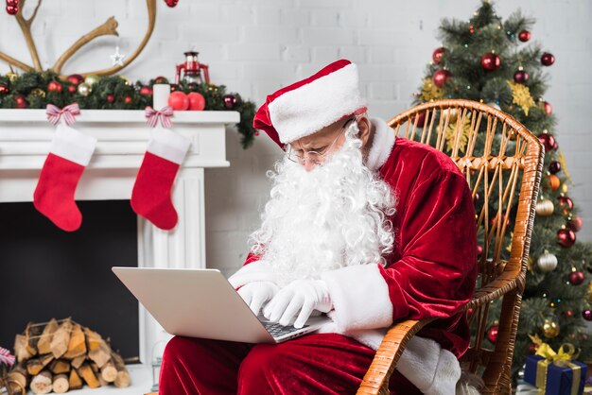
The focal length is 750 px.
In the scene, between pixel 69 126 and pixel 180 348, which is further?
pixel 69 126

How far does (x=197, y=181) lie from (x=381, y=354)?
1.65 m

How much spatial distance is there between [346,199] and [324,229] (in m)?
0.08

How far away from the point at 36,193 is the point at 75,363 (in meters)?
0.66

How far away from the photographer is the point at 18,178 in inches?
105

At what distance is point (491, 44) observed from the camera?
9.21 feet

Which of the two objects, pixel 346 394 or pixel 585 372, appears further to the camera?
pixel 585 372

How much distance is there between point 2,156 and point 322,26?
1.42 metres

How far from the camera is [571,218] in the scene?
113 inches

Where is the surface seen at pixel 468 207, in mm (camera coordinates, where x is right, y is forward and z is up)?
(354, 1539, -20)

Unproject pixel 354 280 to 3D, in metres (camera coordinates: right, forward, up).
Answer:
(0.11, 1.45, -0.16)

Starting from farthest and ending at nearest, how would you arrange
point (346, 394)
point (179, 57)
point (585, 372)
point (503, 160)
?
point (179, 57)
point (585, 372)
point (503, 160)
point (346, 394)

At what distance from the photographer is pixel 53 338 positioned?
279cm

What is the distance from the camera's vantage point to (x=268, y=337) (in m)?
1.38

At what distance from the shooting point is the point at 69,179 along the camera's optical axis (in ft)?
8.68

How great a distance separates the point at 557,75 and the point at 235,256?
68.4 inches

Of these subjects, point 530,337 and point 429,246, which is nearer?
point 429,246

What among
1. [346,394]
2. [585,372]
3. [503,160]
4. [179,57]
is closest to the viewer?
[346,394]

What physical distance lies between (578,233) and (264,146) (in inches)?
61.8

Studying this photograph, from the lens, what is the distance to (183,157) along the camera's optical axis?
109 inches

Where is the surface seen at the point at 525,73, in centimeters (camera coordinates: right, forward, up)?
(86, 281, 47)

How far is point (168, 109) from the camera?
2.68 m

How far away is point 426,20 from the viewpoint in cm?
336
